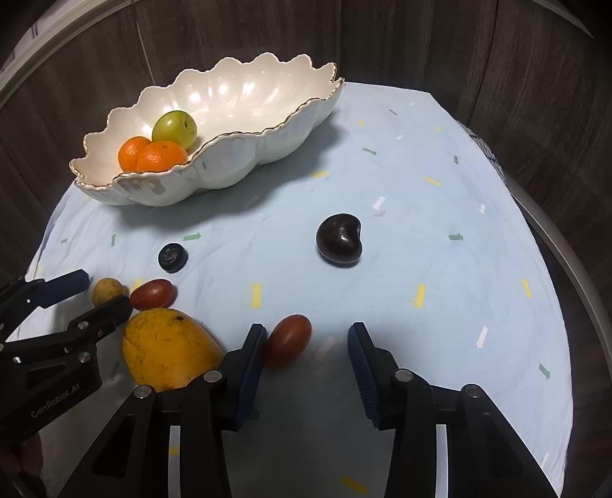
Query: Estimate the distance between the camera and the point at (116, 309). Round it.
Result: About 11 cm.
Query: Is the point at (170, 245) less than 40 cm from the camera?
Result: yes
Query: How far do you reckon the point at (251, 441) is from the point at (177, 420)? Round it.
Result: 5 cm
Query: How far does the point at (219, 114) lie from the point of view of this shot? Round it.
Result: Depth: 27 cm.
Query: Camera-to-point at (374, 377) range? Round it.
Result: The depth is 8 cm.
